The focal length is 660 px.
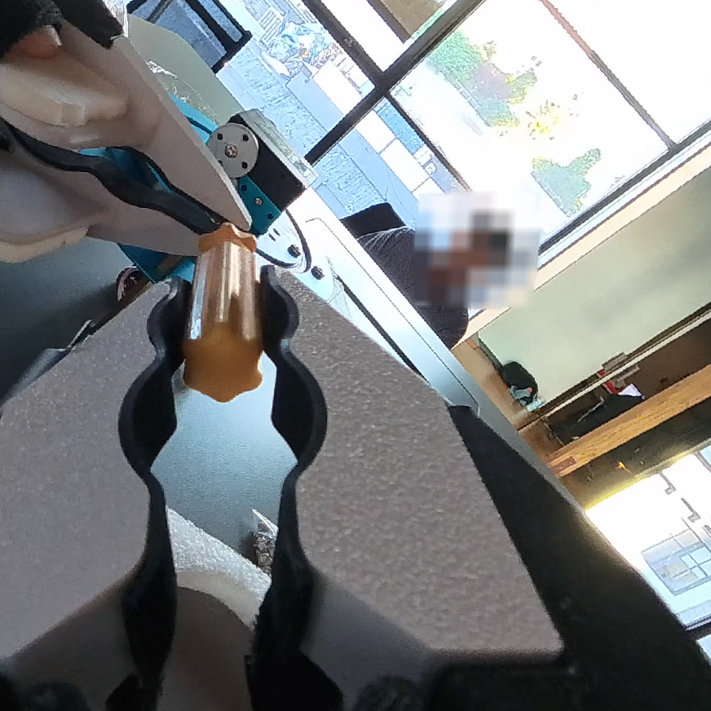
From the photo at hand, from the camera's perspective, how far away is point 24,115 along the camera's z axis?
0.14 meters

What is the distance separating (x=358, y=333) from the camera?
0.373 feet

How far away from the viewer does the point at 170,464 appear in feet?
0.82

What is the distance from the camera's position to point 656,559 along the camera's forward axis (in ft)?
13.49

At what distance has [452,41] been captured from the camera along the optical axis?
11.223 ft

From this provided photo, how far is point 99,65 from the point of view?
0.546 feet

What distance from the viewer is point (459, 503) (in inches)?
3.31
